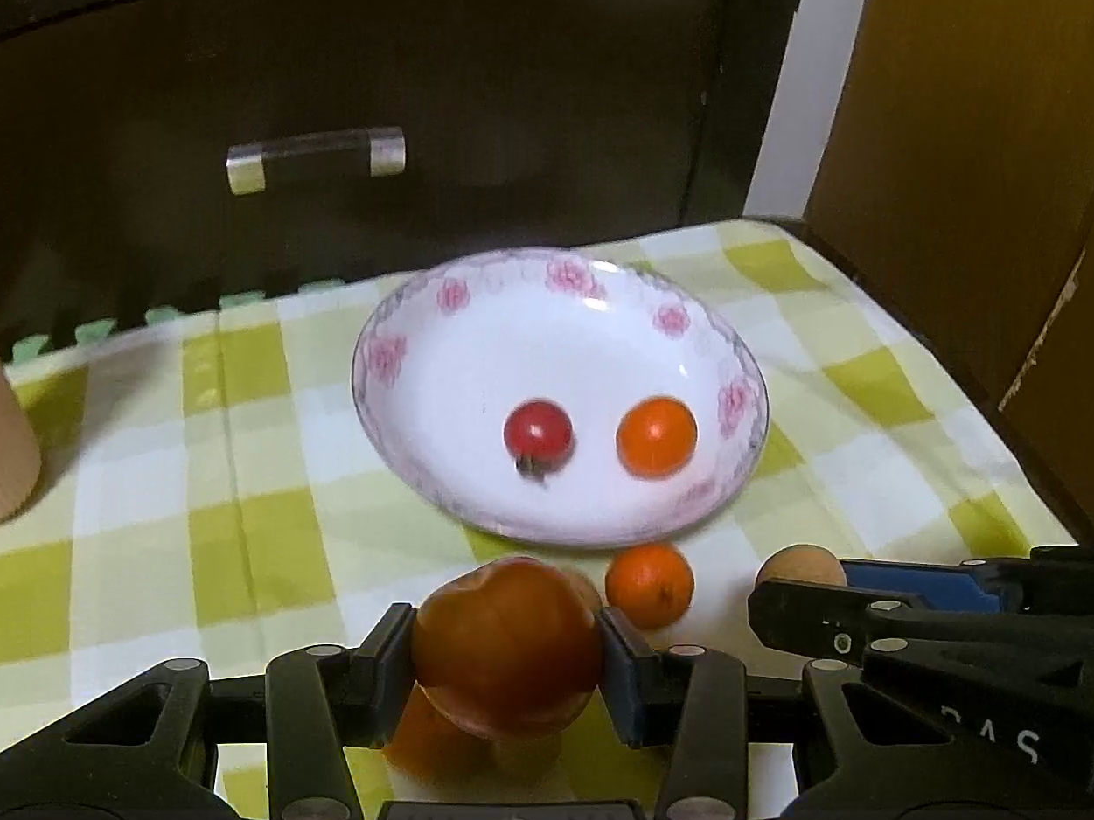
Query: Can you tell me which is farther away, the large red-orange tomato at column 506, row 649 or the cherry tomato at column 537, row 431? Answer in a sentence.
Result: Given the large red-orange tomato at column 506, row 649 and the cherry tomato at column 537, row 431, the farther one from the lens is the cherry tomato.
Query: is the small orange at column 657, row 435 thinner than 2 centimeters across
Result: No.
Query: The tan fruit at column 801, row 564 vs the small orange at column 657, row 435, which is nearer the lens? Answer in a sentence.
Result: Depth-wise, of the tan fruit at column 801, row 564 and the small orange at column 657, row 435, the nearer is the tan fruit.
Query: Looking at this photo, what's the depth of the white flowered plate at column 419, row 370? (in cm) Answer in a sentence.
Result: Looking through the camera, the white flowered plate at column 419, row 370 is about 30.1 centimeters away.
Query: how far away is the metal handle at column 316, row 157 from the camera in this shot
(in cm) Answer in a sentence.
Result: Measured from the camera, the metal handle at column 316, row 157 is 28.7 centimeters away.
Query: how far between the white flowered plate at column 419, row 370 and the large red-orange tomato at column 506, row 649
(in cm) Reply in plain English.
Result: Straight-line distance, the white flowered plate at column 419, row 370 to the large red-orange tomato at column 506, row 649: 19.8 centimeters.
